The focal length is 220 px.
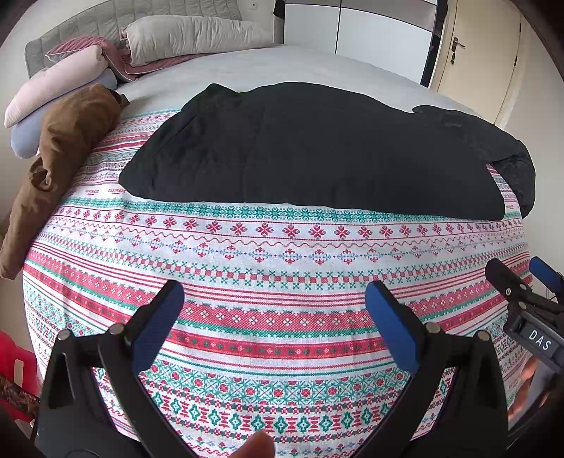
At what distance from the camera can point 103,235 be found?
220 millimetres

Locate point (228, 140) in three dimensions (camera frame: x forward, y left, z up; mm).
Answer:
(295, 66, 125)

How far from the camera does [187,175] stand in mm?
258

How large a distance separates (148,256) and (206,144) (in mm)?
174

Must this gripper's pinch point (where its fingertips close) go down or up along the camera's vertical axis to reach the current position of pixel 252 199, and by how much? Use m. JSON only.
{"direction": "up", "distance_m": 0.066}

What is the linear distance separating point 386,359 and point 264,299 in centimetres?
12.9

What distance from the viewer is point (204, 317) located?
17.8cm

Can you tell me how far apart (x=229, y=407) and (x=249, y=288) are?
114mm

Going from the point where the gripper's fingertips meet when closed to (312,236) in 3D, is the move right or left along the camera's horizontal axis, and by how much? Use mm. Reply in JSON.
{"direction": "right", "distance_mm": 41}

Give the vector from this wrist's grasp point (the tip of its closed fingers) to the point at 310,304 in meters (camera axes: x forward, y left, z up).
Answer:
(0.057, -0.033, -0.037)

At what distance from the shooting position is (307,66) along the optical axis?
717 mm

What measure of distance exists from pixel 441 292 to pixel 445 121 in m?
0.515

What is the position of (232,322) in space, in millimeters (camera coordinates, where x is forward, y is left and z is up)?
(177, 37, -85)

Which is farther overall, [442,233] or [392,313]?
[442,233]

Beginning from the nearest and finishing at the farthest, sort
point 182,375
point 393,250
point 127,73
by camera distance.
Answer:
point 182,375
point 393,250
point 127,73

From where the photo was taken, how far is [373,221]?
0.783 feet

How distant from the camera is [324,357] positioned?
0.519ft

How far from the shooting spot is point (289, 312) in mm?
183

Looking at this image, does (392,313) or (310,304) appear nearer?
(392,313)

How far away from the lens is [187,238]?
8.84 inches

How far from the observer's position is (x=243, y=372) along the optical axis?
0.150m

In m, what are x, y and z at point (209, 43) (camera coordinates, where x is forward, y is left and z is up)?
(0.868, 0.368, 1.033)

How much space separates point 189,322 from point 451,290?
0.282m

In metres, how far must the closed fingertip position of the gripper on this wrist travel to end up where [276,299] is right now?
0.068

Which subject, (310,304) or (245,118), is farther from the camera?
(245,118)

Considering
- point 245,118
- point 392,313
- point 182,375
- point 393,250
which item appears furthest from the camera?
point 245,118

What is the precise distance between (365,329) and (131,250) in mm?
260
